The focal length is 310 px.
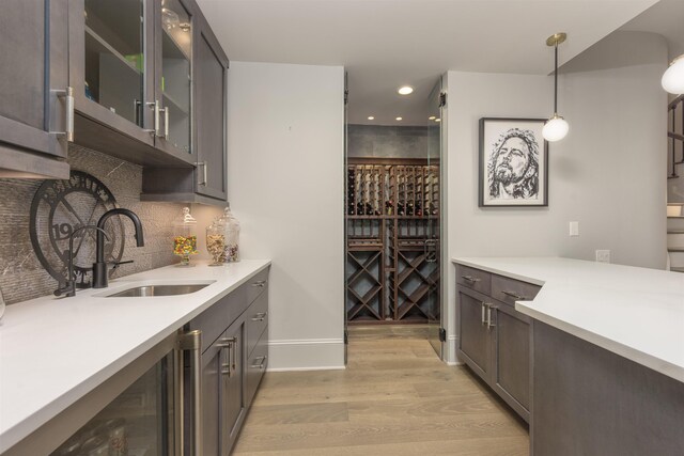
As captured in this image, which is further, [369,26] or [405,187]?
[405,187]

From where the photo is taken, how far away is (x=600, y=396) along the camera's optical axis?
30.2 inches

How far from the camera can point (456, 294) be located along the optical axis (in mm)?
2477

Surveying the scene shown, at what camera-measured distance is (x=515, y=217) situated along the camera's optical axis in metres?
2.53

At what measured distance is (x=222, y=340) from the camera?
1.26m

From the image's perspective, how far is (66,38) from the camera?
84 cm

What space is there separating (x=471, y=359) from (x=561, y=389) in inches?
56.6

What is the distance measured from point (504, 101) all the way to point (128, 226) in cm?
284

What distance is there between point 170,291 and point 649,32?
12.8ft

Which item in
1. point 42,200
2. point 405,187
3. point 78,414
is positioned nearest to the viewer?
point 78,414

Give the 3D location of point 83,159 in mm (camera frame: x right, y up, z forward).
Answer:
(-1114, 295, 1323)

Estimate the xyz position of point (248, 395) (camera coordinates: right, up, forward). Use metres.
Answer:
(-0.52, -0.93, 1.70)

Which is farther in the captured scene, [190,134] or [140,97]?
[190,134]

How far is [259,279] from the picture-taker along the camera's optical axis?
79.8 inches

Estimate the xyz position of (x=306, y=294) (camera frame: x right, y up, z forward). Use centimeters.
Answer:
(-28, -53, 243)

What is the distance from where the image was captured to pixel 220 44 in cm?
213

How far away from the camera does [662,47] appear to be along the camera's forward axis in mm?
2502

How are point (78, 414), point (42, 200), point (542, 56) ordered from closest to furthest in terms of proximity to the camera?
point (78, 414), point (42, 200), point (542, 56)

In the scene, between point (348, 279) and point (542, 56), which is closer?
point (542, 56)

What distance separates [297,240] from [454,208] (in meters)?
1.30

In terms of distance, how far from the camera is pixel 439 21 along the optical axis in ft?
6.12

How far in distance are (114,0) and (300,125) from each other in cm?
140

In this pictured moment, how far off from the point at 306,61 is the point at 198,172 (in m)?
1.25
